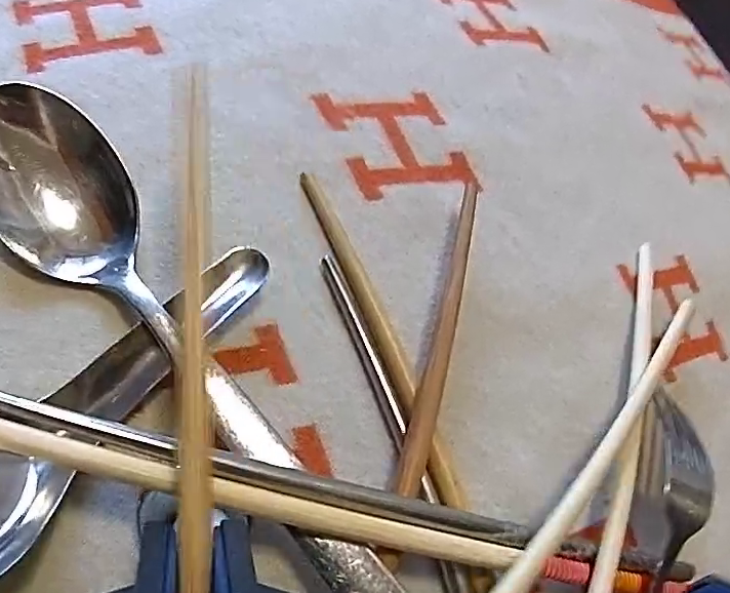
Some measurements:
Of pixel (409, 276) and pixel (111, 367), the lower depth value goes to pixel (111, 367).
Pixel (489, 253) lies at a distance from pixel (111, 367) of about 12.0 cm.
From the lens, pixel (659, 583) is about 15.7 cm away.
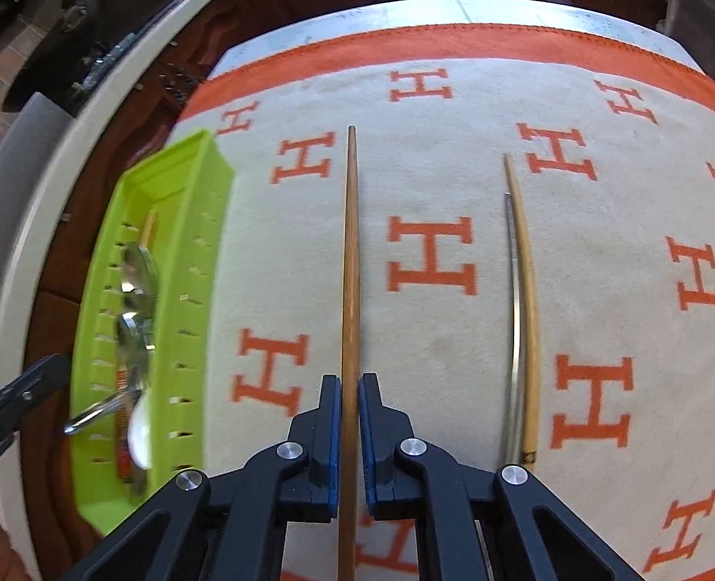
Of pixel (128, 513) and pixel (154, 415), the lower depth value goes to pixel (154, 415).
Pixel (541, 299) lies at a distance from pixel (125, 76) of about 55.6 cm.
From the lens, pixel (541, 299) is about 14.4 cm away.
